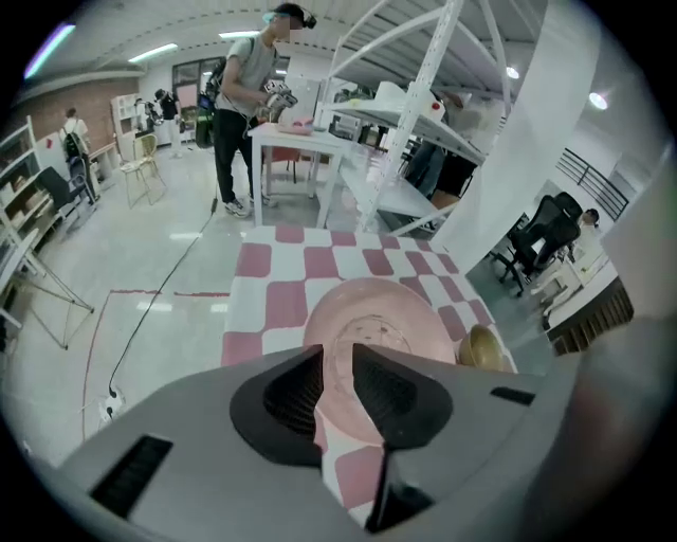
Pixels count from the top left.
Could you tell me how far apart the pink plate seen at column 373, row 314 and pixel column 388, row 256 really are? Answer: 0.178 meters.
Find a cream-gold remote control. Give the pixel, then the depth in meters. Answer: No cream-gold remote control in view, so I can't say.
